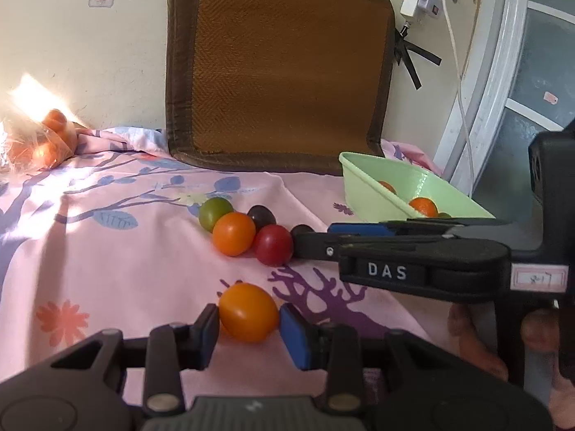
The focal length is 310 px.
To pick up the orange tomato at [248, 319], how wide is it across?
[1] 0.053 m
[2] 0.090 m
[3] 0.031 m
[3]

The brown woven mat at [279, 64] is how far from the camera?
[1] 0.843 m
[2] 1.784 m
[3] 0.399 m
[3]

For the log: distance between the brown woven mat at [279, 64] and the green fruit at [216, 212]?
[1] 0.297 m
[2] 0.202 m
[1]

Which one's nearer, the orange tomato at [248, 319] or the green fruit at [216, 212]?
[1] the orange tomato
[2] the green fruit
[1]

